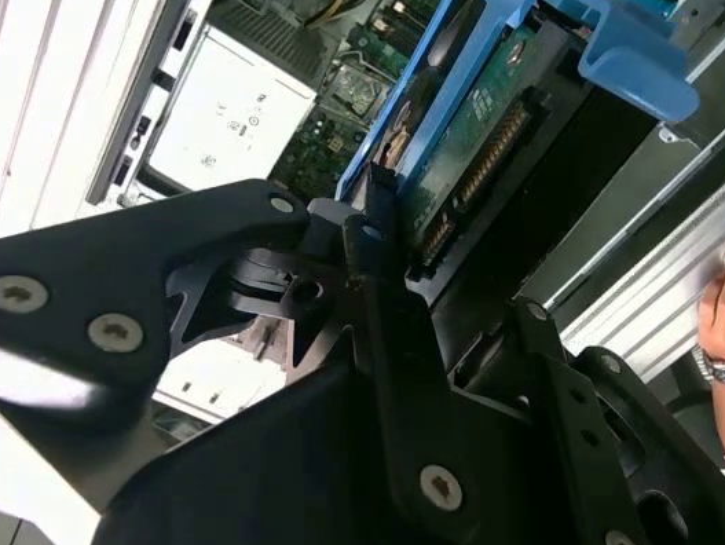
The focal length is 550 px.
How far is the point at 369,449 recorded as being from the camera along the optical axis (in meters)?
0.070

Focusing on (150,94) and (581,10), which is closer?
(581,10)

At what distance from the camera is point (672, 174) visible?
36.8 cm

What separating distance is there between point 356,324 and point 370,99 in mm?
434

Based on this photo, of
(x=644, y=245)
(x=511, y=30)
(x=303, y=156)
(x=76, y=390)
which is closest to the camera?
(x=76, y=390)

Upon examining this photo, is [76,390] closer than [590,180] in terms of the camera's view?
Yes

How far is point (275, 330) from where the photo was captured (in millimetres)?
667

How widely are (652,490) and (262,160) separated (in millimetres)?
333

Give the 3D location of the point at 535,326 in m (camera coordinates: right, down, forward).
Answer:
(0.038, 0.012, 0.117)

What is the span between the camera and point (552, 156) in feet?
0.355

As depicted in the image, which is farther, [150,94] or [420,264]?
[150,94]

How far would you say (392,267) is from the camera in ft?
0.364

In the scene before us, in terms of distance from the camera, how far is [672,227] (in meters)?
0.372

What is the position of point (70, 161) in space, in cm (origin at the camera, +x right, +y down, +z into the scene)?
(-30.2, -11.5, 57.2)

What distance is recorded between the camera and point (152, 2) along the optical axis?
0.314 metres

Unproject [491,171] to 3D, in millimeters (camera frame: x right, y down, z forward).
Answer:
(27, -21, 112)

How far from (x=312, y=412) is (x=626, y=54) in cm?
8.0

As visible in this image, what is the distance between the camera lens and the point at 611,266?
395 millimetres

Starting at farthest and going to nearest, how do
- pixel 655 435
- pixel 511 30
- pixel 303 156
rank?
pixel 303 156 → pixel 511 30 → pixel 655 435

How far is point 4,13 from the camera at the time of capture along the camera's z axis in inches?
19.35

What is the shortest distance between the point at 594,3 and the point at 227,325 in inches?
3.70

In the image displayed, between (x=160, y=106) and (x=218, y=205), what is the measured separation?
294 mm

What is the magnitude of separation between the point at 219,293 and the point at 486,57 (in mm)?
84
